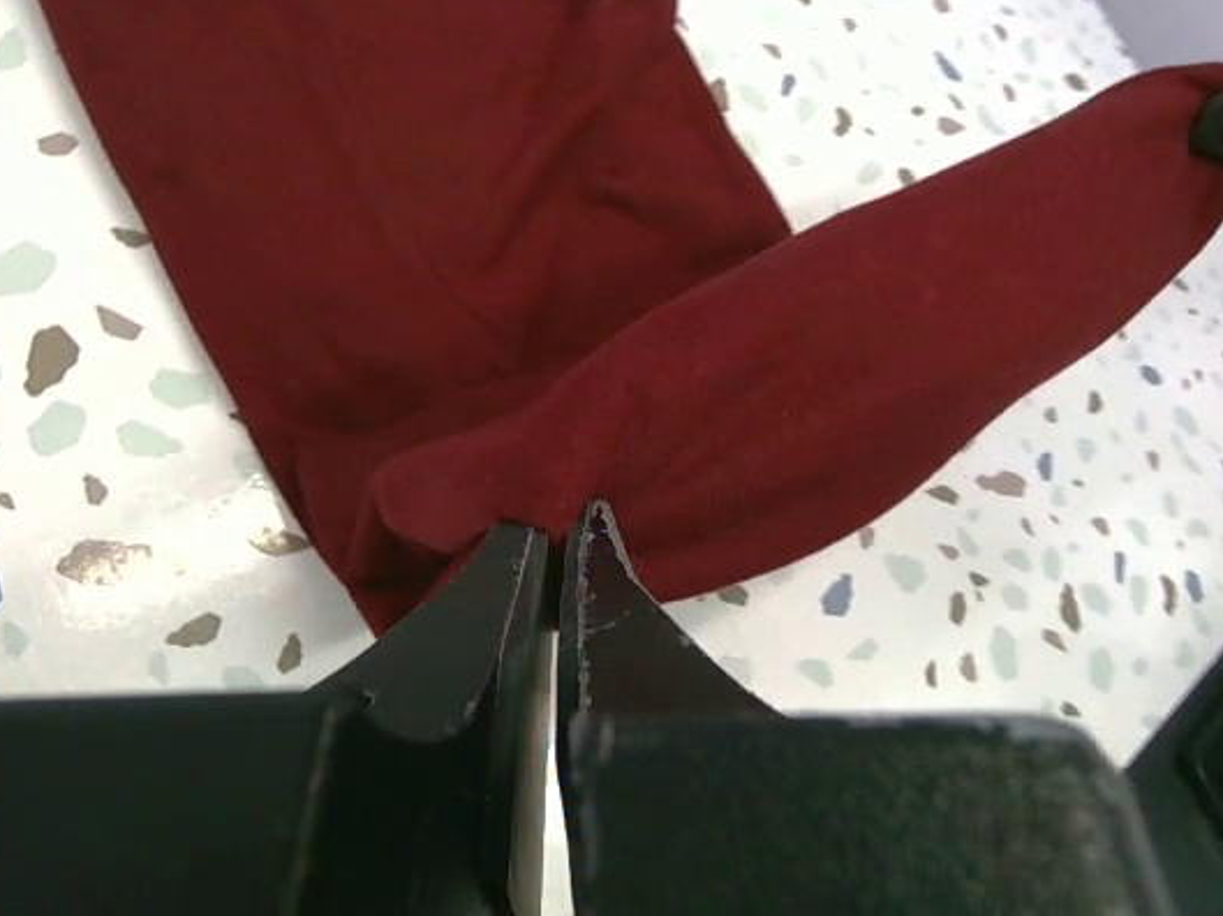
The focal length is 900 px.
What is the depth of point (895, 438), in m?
0.194
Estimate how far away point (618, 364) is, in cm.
16.3
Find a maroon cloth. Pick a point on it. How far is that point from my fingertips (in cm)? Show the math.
Where the fingertips would meet: pixel (561, 517), depth ≈ 14.8 cm
Maroon cloth: pixel (454, 209), depth ≈ 31.1 cm
Ahead = object depth - fingertip depth = 31.1 - 14.8 = 16.3 cm
Right of the fingertips ≈ -4.6 cm
Down from the fingertips ≈ -7.9 cm
Distance = √(ahead² + right² + down²) = √(16.3² + (-4.6)² + (-7.9)²) = 18.7 cm
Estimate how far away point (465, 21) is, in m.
0.342
